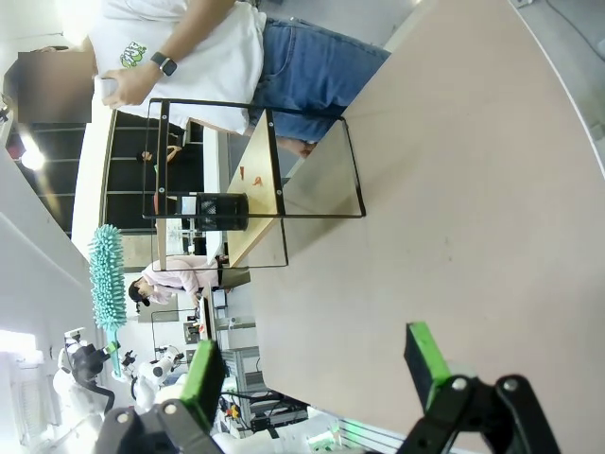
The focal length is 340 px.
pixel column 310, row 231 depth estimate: 0.787 metres.
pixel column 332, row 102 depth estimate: 0.812 metres.
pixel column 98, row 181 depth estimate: 5.390 metres.
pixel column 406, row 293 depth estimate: 0.483 metres.
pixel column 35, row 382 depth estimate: 2.229 metres.
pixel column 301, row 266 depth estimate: 0.846 metres.
